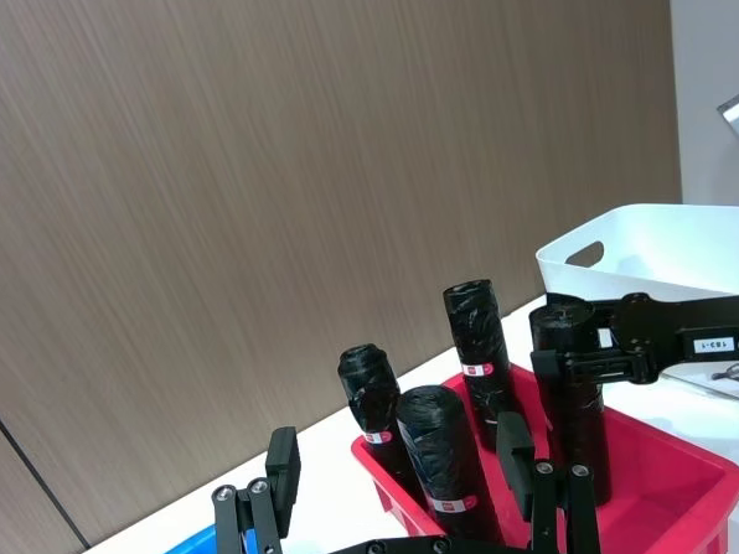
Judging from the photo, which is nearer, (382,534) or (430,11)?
(382,534)

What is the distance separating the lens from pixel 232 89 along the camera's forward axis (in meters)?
0.50

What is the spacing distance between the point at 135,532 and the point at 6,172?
387 mm

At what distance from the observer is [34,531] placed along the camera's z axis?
497 millimetres

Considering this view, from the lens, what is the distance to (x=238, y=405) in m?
0.57

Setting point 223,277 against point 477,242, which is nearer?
point 223,277

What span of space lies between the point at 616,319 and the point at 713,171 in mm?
619

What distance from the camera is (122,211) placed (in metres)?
0.48

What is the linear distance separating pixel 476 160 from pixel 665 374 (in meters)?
0.34

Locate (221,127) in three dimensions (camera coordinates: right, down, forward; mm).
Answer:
(-153, -155, 506)

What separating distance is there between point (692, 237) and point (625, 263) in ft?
0.29

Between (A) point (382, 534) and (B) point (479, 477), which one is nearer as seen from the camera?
(B) point (479, 477)

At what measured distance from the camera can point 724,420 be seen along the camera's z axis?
16.68 inches

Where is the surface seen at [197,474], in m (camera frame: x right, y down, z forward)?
(-0.197, 0.226, 0.561)

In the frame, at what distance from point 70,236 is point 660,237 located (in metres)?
0.69

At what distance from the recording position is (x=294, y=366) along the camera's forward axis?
590mm

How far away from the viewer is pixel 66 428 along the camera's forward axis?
493 mm

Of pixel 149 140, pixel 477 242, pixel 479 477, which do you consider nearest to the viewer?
pixel 479 477

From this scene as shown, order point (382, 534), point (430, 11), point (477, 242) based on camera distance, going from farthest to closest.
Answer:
point (477, 242) → point (430, 11) → point (382, 534)

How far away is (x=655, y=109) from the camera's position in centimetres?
77.2

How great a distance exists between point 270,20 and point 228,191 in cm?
18.3

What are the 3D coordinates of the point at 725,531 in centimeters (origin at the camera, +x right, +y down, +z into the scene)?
(22.4, 16.0, 30.1)

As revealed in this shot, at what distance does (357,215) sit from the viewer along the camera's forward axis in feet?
1.93
